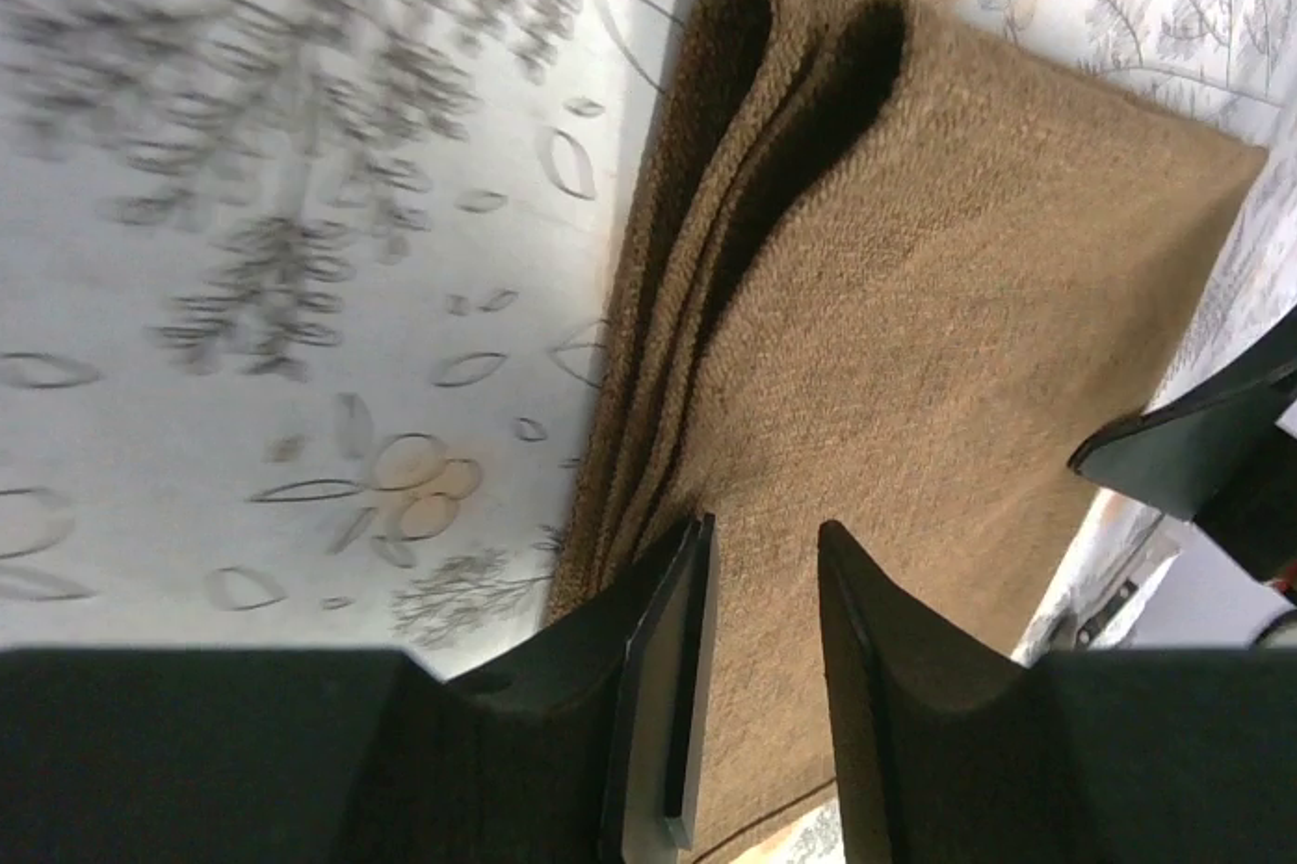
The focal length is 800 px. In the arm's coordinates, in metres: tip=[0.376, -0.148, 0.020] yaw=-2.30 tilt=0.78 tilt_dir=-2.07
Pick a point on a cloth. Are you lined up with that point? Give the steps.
Cloth: at (931, 218)
Spot straight below the gripper: (733, 507)
Gap right in the picture ≈ 0.044 m
Gap up in the picture ≈ 0.046 m
Picture right, in the arm's axes = (cos(yaw), sin(yaw)) = (cos(-2.30), sin(-2.30)) = (-0.666, -0.746)
Picture up, in the arm's axes = (-sin(yaw), cos(yaw)) = (0.746, -0.666)
Move = gap right × picture right + gap up × picture up = 0.044 × (-0.666, -0.746) + 0.046 × (0.746, -0.666) = (0.005, -0.063) m
Goal = tip + move = (0.376, -0.148) + (0.005, -0.063) = (0.381, -0.211) m
Length of the move = √(0.005² + (-0.063)²) = 0.063 m
Lined up (within 0.02 m)? 0.063 ≥ 0.02, so no
